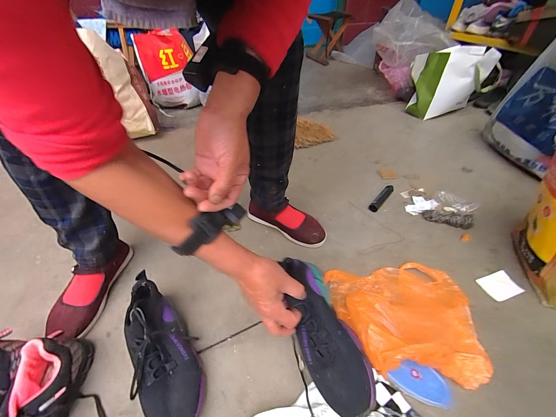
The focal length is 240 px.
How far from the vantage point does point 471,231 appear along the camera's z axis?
0.62 m

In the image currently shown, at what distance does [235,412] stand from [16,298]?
543mm

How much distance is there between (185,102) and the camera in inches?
49.24

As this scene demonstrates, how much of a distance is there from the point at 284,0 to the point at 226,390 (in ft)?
1.84

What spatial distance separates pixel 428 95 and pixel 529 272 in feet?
2.87

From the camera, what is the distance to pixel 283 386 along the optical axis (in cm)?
40.3

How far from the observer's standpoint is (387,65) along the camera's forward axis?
4.407ft

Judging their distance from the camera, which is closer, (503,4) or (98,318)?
(98,318)

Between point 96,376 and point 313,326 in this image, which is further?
point 96,376

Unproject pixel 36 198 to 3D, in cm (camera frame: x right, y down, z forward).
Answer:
(-39.7, -1.6, 39.9)

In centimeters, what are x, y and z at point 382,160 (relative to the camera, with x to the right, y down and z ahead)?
(38.6, -17.5, 89.3)

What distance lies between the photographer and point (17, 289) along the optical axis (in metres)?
0.55

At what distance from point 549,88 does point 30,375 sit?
137.6cm

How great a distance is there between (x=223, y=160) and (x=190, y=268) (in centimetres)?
39.2

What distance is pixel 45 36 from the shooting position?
15.2 centimetres

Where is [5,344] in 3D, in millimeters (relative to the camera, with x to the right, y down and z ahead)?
(-433, 217, 385)

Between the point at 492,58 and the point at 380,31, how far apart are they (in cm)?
53.7

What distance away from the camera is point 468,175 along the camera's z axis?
81.5 centimetres

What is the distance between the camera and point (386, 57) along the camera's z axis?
1290 millimetres

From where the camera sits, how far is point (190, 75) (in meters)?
0.31

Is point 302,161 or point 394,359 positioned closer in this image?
point 394,359

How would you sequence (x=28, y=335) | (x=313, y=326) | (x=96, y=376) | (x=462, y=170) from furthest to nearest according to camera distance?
(x=462, y=170) > (x=28, y=335) > (x=96, y=376) > (x=313, y=326)

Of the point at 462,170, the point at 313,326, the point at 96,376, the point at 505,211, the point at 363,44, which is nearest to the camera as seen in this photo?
the point at 313,326
